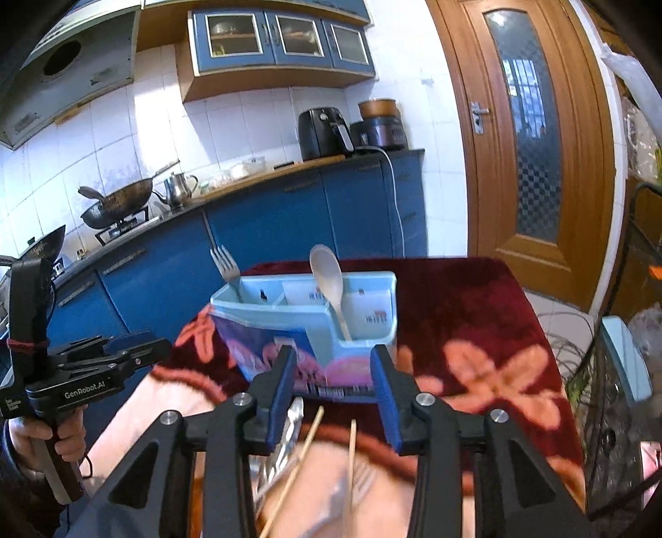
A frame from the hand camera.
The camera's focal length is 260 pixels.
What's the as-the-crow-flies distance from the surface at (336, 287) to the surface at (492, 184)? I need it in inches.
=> Approx. 51.4 in.
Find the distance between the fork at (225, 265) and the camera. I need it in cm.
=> Approx. 28.9 cm.
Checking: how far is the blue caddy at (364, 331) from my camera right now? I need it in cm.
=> Approx. 27.2 cm.
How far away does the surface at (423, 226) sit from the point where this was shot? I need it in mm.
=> Approx. 1506 mm.
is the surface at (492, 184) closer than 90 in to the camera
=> Yes.
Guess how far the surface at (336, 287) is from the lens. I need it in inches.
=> Approx. 9.9 in.
